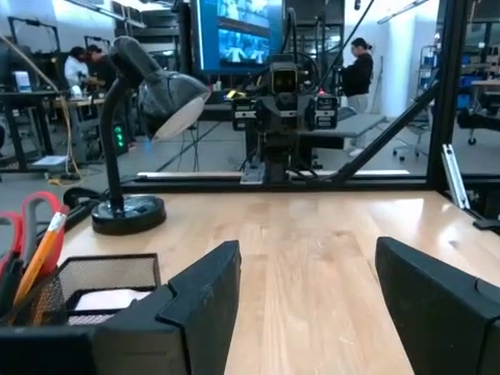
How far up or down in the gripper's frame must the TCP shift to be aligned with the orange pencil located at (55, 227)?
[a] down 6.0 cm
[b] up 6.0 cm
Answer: a
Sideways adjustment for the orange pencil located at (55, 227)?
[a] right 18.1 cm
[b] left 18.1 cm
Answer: b
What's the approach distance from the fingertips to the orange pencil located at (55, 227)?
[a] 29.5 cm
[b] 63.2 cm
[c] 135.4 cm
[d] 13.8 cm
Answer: d
